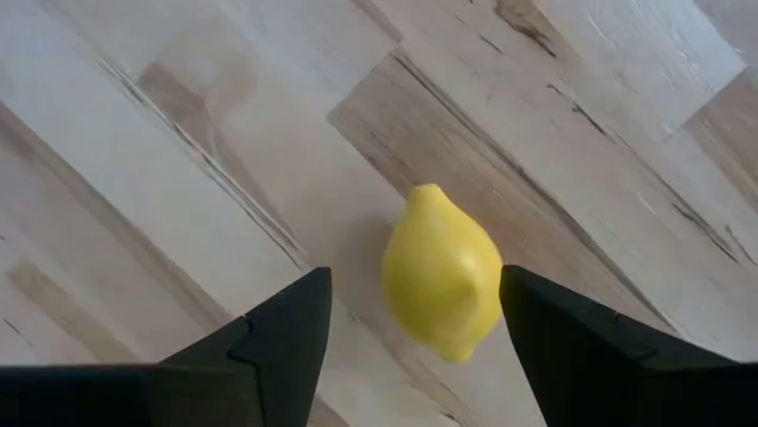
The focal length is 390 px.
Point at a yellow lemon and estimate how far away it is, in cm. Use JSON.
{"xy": [443, 262], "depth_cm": 12.6}
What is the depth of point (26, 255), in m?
0.162
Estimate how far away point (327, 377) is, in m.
0.171
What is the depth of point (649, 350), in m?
0.060
